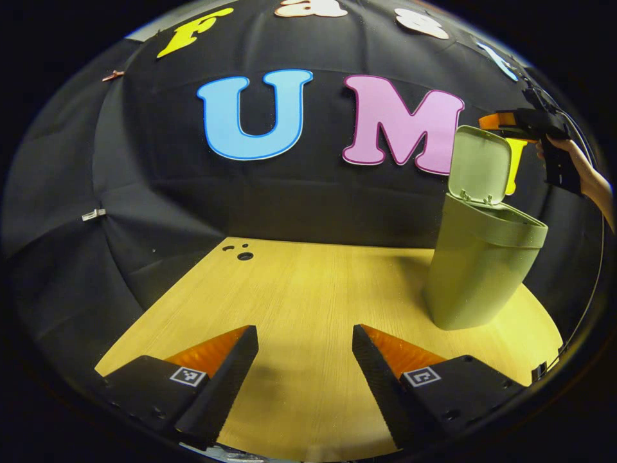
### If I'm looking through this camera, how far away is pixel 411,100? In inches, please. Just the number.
16.1

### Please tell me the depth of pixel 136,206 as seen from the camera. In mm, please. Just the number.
568

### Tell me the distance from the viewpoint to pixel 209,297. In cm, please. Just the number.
44.7

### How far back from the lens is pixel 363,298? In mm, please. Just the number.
472

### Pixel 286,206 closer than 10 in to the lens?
no

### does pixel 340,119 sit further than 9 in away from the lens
yes

